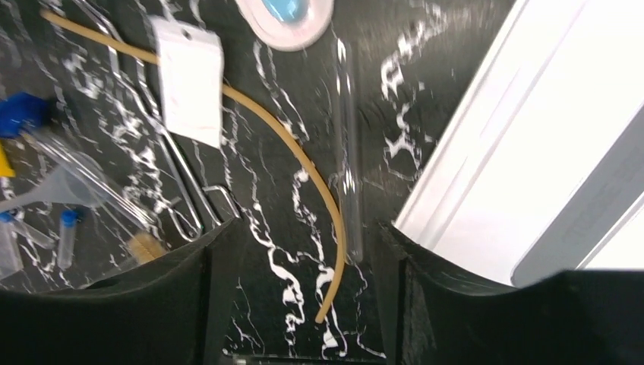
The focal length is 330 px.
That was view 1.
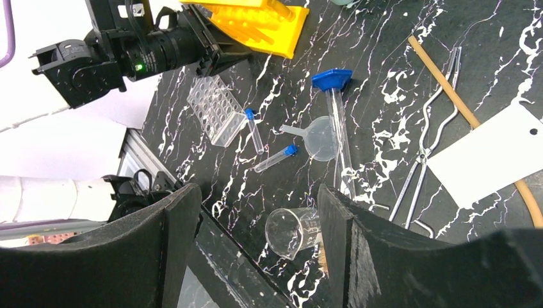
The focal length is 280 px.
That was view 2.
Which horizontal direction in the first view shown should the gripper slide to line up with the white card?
left

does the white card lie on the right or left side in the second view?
right

